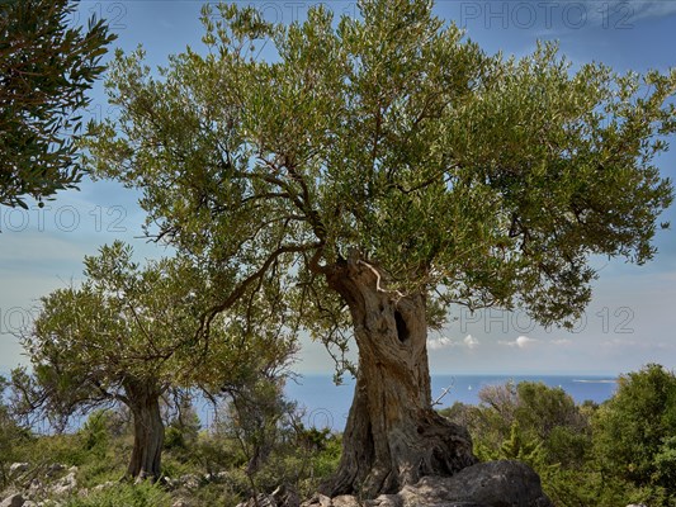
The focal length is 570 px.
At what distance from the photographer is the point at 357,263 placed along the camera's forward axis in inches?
471

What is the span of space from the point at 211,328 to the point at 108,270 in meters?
2.60

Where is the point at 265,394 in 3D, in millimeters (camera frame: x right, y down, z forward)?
(-3080, 6018, 24308)

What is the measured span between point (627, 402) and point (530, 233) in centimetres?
811

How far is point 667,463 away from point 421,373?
8542mm

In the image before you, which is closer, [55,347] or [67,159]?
[67,159]

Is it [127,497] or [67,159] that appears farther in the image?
[127,497]

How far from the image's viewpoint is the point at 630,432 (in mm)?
17015

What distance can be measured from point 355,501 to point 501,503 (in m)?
2.88

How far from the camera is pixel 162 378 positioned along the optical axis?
1391 cm

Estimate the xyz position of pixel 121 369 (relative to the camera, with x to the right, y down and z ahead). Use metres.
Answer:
(-4.56, 2.44, 11.95)

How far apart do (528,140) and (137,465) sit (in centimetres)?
1820

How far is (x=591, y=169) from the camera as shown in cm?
1087

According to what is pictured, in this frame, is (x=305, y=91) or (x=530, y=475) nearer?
(x=305, y=91)

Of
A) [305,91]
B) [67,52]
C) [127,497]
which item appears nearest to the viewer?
[67,52]

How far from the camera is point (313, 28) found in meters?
10.4

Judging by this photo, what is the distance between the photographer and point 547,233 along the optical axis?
13.0 meters

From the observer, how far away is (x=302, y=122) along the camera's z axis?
9.11 m

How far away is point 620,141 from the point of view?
461 inches

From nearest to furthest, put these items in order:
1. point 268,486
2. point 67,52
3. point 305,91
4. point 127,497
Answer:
1. point 67,52
2. point 305,91
3. point 127,497
4. point 268,486

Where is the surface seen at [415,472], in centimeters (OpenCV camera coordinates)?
(155, 437, 1146)

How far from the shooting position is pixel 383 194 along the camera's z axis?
10237 millimetres

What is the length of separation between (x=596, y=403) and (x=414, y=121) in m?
36.7
